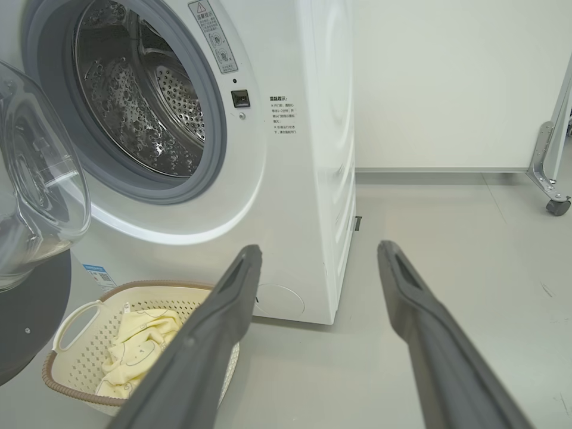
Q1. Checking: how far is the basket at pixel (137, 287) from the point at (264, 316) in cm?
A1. about 25.6 cm

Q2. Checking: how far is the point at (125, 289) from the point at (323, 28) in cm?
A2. about 57.9 cm

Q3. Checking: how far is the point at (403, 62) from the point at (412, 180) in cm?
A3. about 41.4 cm

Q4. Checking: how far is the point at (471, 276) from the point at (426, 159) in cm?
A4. about 45.5 cm

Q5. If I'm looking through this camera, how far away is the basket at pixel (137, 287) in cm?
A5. about 61.8 cm

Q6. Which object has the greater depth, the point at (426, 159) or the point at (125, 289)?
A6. the point at (426, 159)

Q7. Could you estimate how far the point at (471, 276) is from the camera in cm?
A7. about 64.7 cm

